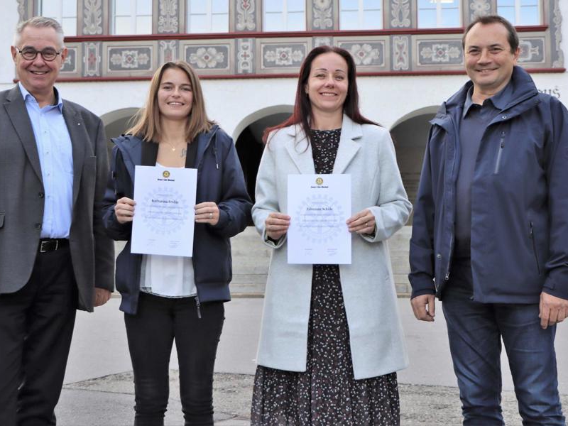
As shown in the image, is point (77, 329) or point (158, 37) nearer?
point (77, 329)

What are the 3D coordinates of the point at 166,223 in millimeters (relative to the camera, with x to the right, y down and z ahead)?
(-556, 49, 3738)

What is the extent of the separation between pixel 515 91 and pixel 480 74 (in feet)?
0.60

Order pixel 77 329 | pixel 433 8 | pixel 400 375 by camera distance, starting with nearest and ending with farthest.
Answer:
1. pixel 400 375
2. pixel 77 329
3. pixel 433 8

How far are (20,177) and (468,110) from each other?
2107 millimetres

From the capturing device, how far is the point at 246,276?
15873 millimetres

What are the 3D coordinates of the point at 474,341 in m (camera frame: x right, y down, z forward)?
(0.85, 0.57, 3.53)

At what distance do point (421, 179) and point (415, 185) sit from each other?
20792 millimetres

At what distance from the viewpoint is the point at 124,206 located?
3.74 meters

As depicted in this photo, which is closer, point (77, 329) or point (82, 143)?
point (82, 143)

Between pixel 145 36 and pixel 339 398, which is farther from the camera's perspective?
pixel 145 36

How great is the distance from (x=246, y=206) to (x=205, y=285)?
1.48 ft

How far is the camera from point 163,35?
774 inches

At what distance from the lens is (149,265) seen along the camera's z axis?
381cm

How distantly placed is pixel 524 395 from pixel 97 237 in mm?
2193

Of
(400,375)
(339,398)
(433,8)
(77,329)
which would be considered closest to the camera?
(339,398)

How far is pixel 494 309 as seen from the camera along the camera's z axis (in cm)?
352

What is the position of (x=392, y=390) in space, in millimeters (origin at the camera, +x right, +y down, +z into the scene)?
(499, 811, 3631)

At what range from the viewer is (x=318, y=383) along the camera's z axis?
11.7 feet

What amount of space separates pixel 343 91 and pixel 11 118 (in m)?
1.59

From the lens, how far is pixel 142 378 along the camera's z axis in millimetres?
3760

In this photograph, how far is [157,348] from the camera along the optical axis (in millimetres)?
3759

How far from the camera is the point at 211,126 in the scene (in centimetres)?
403
